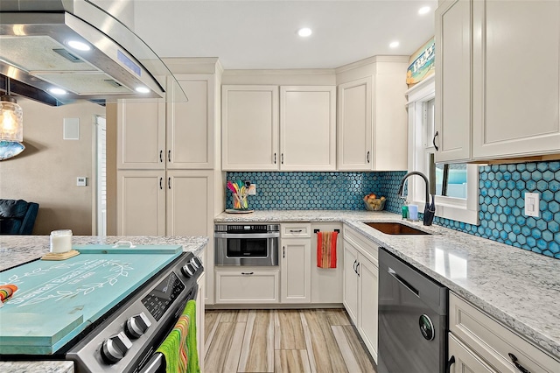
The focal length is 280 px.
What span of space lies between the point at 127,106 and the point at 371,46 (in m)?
2.45

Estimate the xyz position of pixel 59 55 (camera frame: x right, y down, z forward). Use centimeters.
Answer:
(-76, -45, 97)

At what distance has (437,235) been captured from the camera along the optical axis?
74.2 inches

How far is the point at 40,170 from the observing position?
4285mm

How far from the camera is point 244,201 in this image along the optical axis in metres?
3.21

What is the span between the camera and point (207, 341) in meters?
2.29

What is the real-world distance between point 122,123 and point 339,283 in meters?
2.72

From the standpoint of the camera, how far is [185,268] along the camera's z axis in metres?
1.27

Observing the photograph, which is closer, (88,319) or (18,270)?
(88,319)

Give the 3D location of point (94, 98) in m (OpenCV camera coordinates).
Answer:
(-0.99, -0.47, 1.49)

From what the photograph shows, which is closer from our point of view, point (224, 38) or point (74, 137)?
point (224, 38)

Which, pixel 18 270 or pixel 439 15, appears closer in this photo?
pixel 18 270

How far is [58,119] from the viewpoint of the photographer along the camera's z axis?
14.1ft

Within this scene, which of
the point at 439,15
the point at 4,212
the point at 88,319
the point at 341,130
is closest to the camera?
the point at 88,319

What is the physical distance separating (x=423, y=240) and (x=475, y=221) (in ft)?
1.32

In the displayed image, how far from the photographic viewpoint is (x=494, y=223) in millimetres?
1662

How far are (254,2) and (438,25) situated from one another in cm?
122

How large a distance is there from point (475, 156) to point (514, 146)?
0.25 metres

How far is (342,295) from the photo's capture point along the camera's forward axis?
2.81 metres

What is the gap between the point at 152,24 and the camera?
2.25 metres

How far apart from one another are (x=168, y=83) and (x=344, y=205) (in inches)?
97.4

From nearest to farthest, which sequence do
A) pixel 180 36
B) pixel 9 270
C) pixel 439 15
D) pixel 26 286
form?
pixel 26 286, pixel 9 270, pixel 439 15, pixel 180 36

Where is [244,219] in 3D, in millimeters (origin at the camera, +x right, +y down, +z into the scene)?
(-351, 325, 2781)
